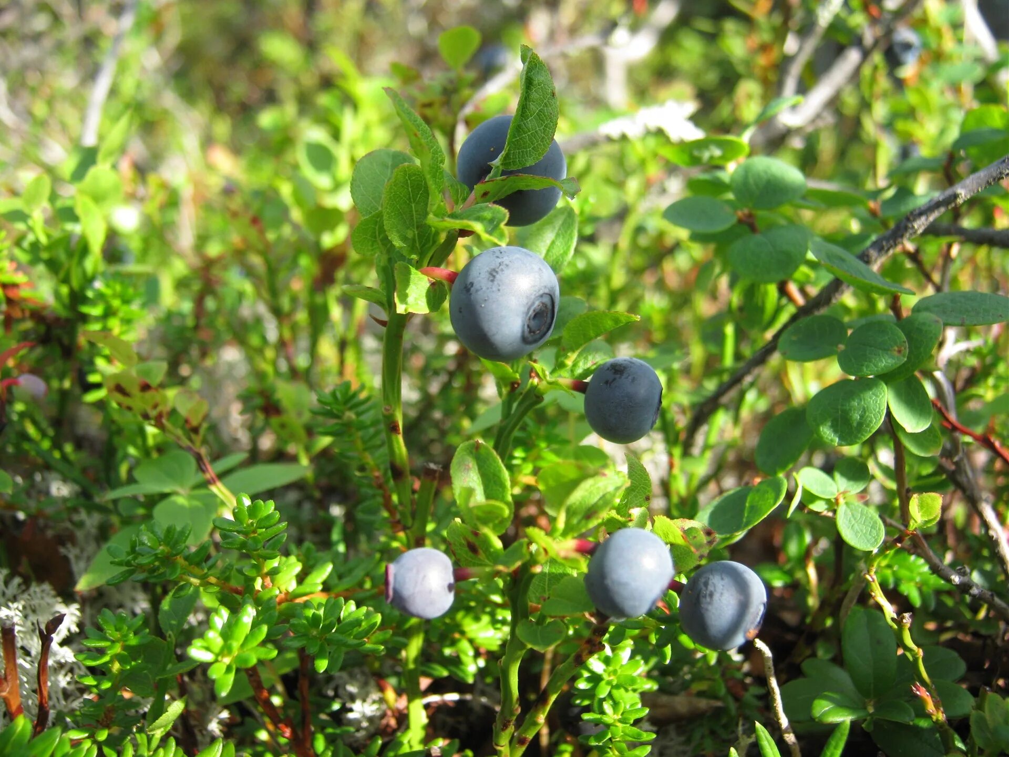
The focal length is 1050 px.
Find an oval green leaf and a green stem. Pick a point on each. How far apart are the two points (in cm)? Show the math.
Oval green leaf: pixel (847, 411), depth ≈ 10.4 cm
Green stem: pixel (395, 412), depth ≈ 9.6 cm
Gap across the image ≈ 4.4 cm
Depth gap = 10.4 - 9.6 = 0.8 cm
Distance = √(gap across the image² + depth gap²) = √(4.4² + 0.8²) = 4.5 cm
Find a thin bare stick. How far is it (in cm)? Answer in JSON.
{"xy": [45, 671], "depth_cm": 9.8}
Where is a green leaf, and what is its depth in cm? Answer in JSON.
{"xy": [531, 115], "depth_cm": 8.2}
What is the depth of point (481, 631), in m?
0.114
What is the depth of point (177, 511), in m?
0.113
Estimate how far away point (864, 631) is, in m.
0.109
